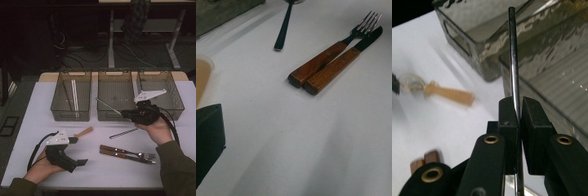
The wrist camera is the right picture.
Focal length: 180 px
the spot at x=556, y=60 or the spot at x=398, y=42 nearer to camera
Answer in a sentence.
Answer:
That would be the spot at x=556, y=60.
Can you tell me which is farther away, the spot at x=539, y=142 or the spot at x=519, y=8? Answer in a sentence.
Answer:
My answer is the spot at x=519, y=8.
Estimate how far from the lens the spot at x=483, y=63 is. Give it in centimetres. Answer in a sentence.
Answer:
The camera is 24.6cm from the spot at x=483, y=63.
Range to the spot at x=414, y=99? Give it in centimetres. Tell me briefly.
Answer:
Approximately 28.3cm.
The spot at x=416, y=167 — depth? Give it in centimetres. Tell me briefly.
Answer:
About 20.3cm.
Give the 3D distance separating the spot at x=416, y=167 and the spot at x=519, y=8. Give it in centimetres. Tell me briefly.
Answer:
approx 36.9cm
